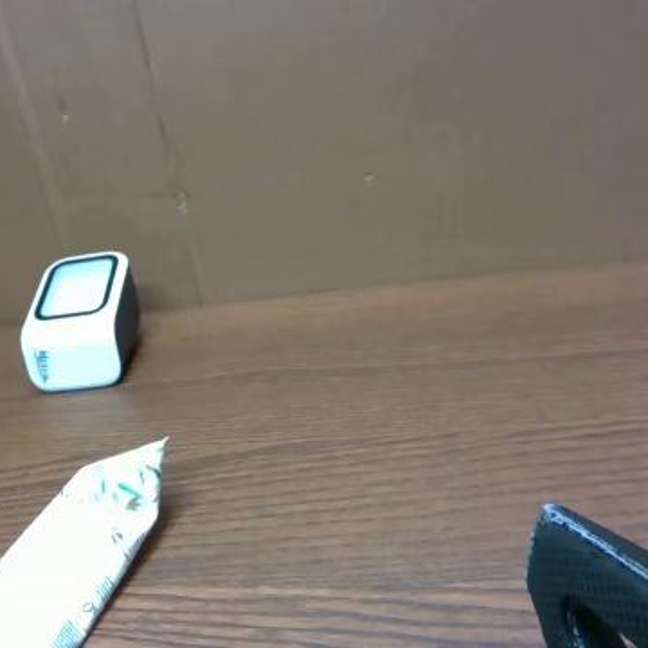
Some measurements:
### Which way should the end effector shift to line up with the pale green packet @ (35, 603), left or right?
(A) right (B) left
(B)

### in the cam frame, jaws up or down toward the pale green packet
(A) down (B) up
(A)

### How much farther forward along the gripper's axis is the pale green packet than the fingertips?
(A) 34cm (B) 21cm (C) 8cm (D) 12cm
(D)

